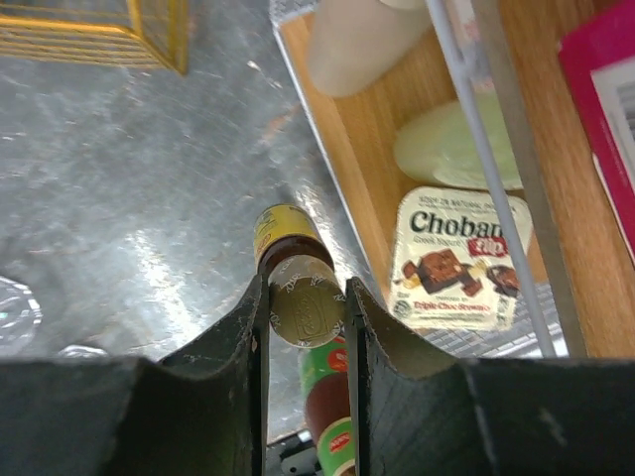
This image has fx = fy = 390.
[request] Has the point at column 458, row 85 got more than 20 centimeters of space between it and the camera? Yes or no?
[reply] No.
[request] If you measured straight from the point at column 458, row 85 to the green-capped sauce bottle at column 322, row 367 with a ruler, what would you get?
[reply] Approximately 23.6 centimeters.
[request] Estimate the camera's range to the green-capped sauce bottle at column 322, row 367.
[reply] Approximately 29.0 centimeters.
[request] How far is the point at column 441, row 256 from the point at column 338, row 213?
[reply] Approximately 9.5 centimeters.
[request] how far is it the point at column 568, row 249 to the point at column 426, row 301
[reply] Approximately 21.5 centimeters.
[request] Does the point at column 568, row 249 lie farther from the camera than the point at column 441, row 256? Yes or no?
[reply] No.
[request] Is the distance from the camera to the point at column 624, row 294 smaller than the distance from the camera to the point at column 426, row 301? Yes or no?
[reply] Yes.
